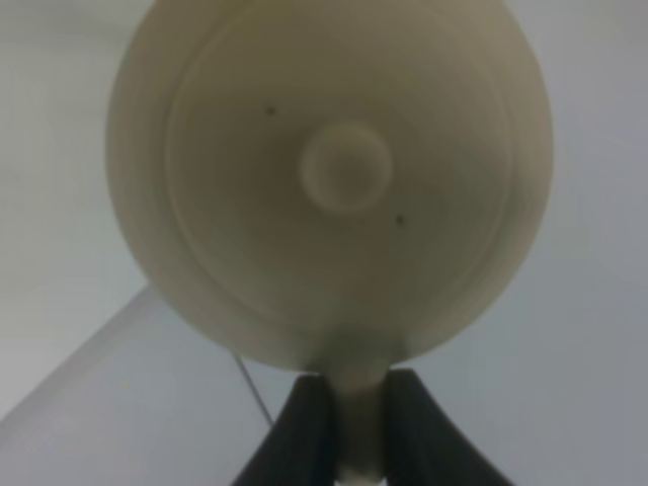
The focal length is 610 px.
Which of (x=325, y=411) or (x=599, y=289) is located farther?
(x=599, y=289)

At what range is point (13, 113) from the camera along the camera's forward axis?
214 mm

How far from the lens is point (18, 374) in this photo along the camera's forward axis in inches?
16.39

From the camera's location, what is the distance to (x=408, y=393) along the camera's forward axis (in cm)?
10.5

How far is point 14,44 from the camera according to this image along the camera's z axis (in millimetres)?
187

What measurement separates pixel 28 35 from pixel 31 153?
6.2 cm

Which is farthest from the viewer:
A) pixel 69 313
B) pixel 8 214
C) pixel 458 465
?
pixel 69 313

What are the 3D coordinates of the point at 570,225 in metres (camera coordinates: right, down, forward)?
(0.113, -0.009, 0.286)

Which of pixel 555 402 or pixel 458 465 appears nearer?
pixel 458 465

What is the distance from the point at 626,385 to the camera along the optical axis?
0.309m

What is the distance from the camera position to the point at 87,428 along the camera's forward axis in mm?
393

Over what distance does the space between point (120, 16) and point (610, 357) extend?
266mm

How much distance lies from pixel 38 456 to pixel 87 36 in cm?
30.8

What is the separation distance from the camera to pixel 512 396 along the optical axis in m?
0.339

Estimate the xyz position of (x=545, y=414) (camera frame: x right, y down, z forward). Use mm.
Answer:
(117, 91, 333)

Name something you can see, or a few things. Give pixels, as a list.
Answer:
- teapot [329,177]

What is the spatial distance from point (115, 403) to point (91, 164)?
0.185 metres

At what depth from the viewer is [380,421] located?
4.43 inches
